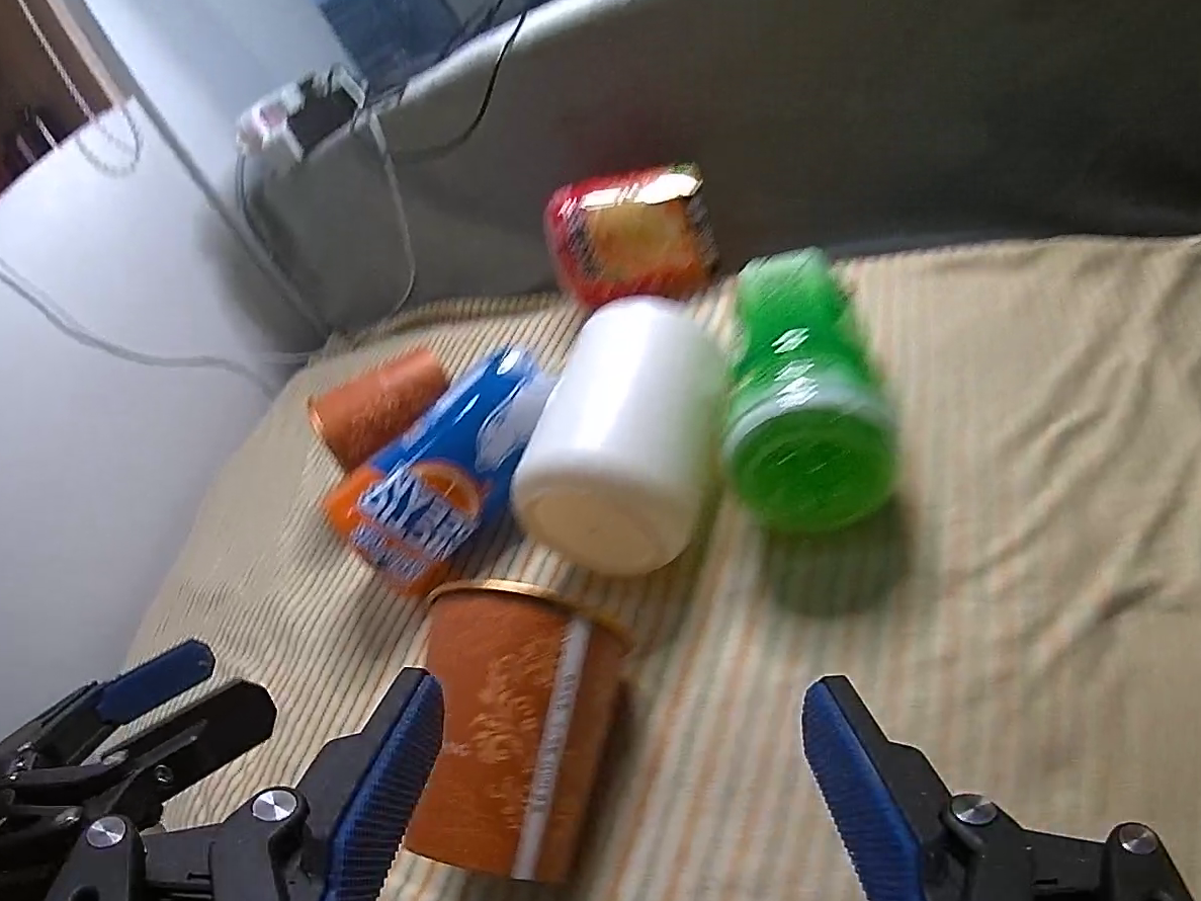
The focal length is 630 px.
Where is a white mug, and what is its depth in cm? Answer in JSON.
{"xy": [616, 469], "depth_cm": 20.8}
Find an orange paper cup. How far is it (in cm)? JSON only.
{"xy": [526, 669], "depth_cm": 17.1}
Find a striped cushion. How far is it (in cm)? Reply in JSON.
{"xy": [1139, 582], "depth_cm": 15.6}
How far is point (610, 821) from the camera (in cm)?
19.1
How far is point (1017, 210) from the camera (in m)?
0.299
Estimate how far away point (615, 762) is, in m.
0.204
